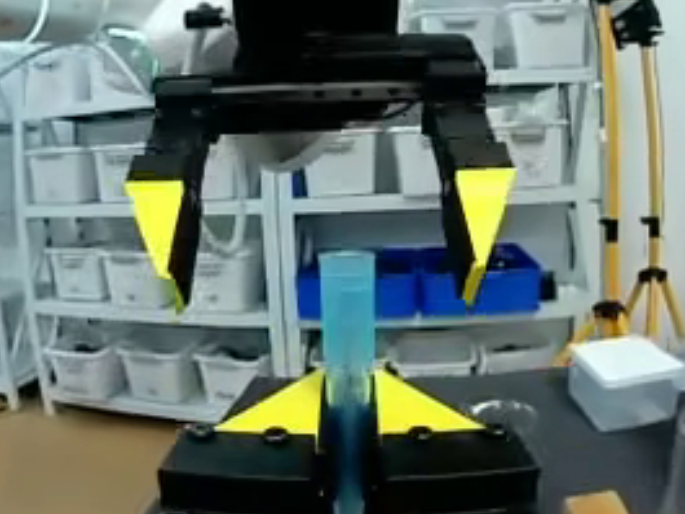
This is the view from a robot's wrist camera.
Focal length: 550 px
Q1. Please determine how far apart the surface at (466, 81) and the surface at (120, 453) are. [m] A rough figure will do. Tell me briefly.
A1. Straight line: 2.2 m.

Q2. In the actual world, the surface at (585, 171) is how far from the surface at (476, 86)? [m] A rough figure will do. Tell me briefly.
A2. It's about 2.2 m.

Q3. How much distance separates the camera from the surface at (368, 223)? [m] A rough figure will do. Tell me briefly.
A3. Estimated at 2.4 m.

Q4. distance from the surface at (298, 280) to the surface at (471, 262)? [m] A rough figure will do. Tell me briefly.
A4. Straight line: 1.8 m.

Q5. Depth to the surface at (585, 171), please. [m] A rough figure will do. Tell me briefly.
A5. The camera is 2.1 m from the surface at (585, 171).

Q6. How far does the surface at (120, 453) lie from the point of view of this shot? [m] A rough figure will do. Tell me briefly.
A6. Roughly 1.9 m.

